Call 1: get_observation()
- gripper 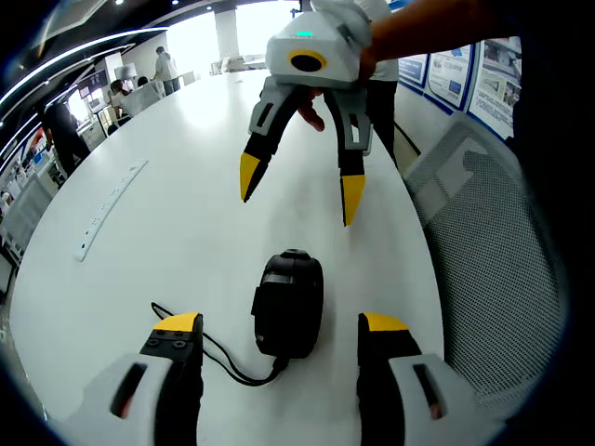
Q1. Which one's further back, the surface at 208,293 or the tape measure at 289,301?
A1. surface at 208,293

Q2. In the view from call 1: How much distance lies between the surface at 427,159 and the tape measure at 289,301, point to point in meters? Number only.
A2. 0.34

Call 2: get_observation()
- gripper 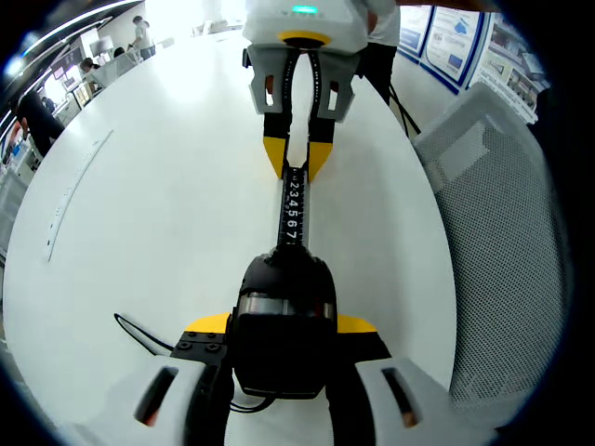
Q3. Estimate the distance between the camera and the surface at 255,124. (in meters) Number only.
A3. 0.24

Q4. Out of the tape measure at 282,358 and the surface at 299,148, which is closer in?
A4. tape measure at 282,358

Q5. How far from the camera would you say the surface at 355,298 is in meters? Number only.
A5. 0.15

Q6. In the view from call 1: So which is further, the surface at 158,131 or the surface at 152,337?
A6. surface at 158,131

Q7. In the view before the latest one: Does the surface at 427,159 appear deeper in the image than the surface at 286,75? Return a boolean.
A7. true

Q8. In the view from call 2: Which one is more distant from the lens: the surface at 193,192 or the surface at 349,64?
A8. surface at 193,192

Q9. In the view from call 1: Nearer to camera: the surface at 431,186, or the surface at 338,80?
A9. surface at 338,80

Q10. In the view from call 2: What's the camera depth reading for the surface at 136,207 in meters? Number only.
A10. 0.17

